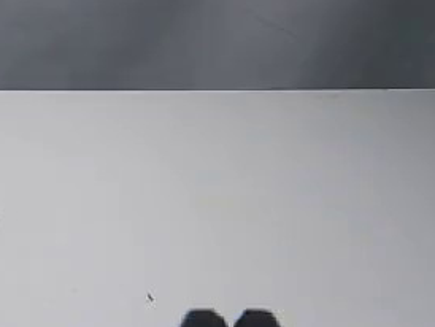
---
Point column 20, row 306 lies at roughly 42.4 centimetres from the camera.
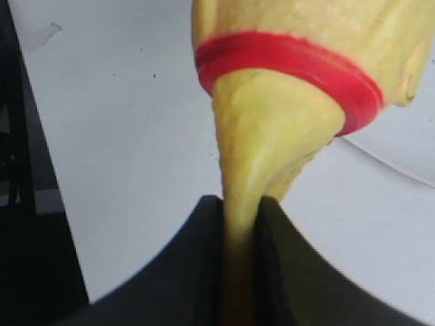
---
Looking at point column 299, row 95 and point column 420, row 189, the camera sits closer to point column 299, row 95.
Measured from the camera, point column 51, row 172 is 37.8 centimetres away.
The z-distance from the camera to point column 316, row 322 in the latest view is 6.2 centimetres.
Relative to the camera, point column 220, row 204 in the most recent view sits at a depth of 11.0 centimetres.
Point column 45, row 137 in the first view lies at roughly 59.5 centimetres from the camera.
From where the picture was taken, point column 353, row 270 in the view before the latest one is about 45.5 centimetres away.
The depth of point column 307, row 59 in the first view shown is 90.7 centimetres.
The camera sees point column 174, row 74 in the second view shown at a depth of 35.3 centimetres.
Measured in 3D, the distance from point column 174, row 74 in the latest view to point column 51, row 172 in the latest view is 13.2 centimetres.
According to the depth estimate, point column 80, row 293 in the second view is 35.4 centimetres from the camera.
